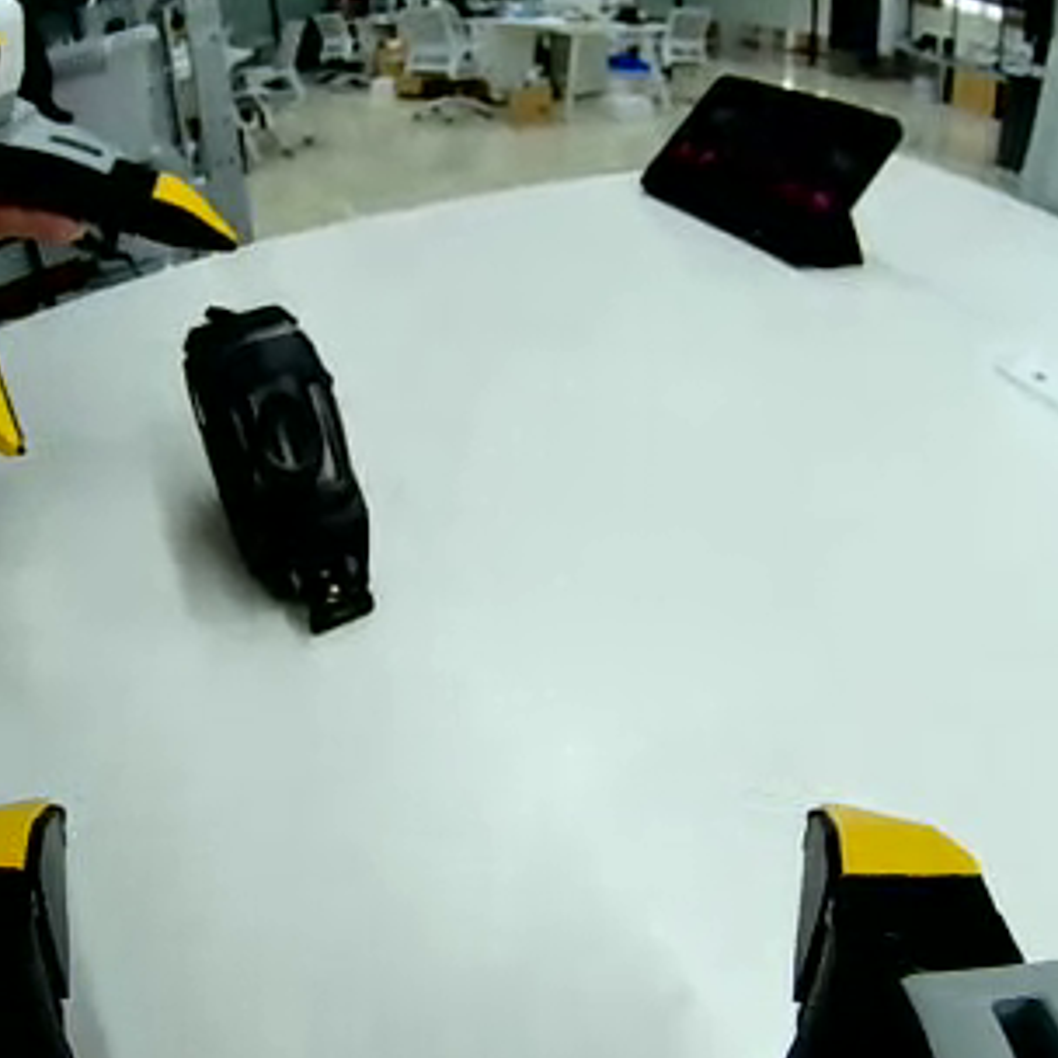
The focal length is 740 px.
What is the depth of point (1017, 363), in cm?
34.5
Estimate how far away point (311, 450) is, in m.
0.242
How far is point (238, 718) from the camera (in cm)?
21.0
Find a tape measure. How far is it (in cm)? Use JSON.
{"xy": [276, 454], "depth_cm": 23.7}
